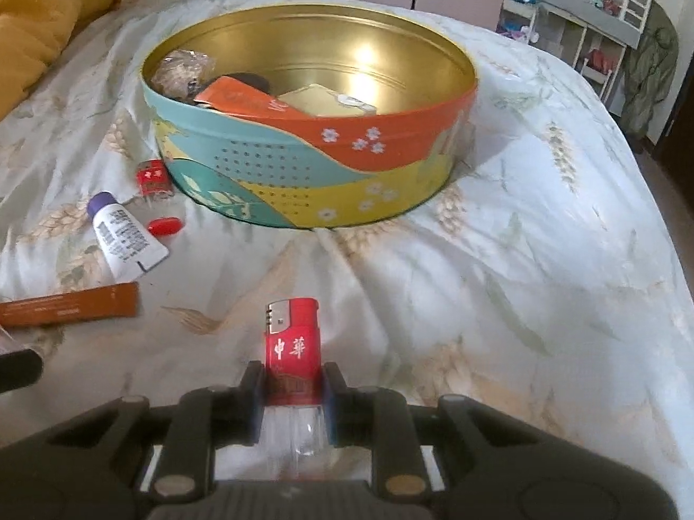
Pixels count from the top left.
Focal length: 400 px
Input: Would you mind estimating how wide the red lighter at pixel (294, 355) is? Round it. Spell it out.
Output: two centimetres
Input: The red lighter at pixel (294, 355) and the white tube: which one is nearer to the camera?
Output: the red lighter
